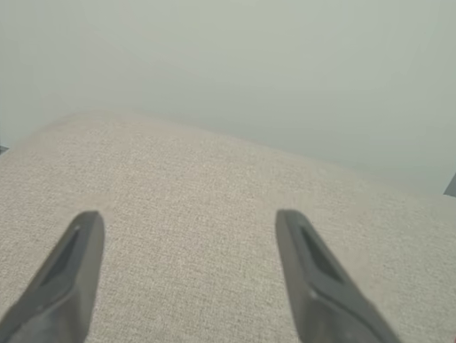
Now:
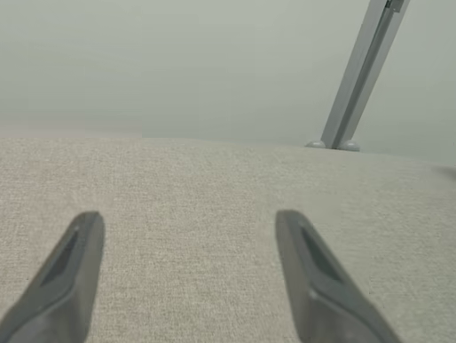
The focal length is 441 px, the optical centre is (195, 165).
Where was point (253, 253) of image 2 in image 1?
[363, 232]
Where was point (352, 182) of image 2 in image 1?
[453, 215]
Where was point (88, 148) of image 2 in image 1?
[255, 152]
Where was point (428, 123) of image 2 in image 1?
out of view
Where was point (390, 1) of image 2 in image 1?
out of view
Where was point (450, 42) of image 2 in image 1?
out of view
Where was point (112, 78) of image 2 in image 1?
[269, 113]
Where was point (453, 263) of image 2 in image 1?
out of view
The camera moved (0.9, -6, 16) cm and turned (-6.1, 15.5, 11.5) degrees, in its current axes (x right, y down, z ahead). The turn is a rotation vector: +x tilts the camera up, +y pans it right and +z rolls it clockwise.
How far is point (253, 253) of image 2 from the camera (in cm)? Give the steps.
Match in image 1: (363, 232)
Lens distortion: small
Without the rotation = (363, 232) rotated by (6.1, -15.5, -11.5) degrees = (241, 161)
Shift in y = 161 - 253 = -92 px
Pixels from centre = 161 - 165 = -4 px
Depth = (focal length · move down - pixels from centre · move ahead) / shift = (441 · (-6) - (-4) · 16) / (-92) = (-2646 - (-64)) / (-92) = -2582 / (-92) = 28.1 cm
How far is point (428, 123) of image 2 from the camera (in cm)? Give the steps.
Match in image 1: out of view, so can't triangulate
Estimated depth ≈ 80.1 cm
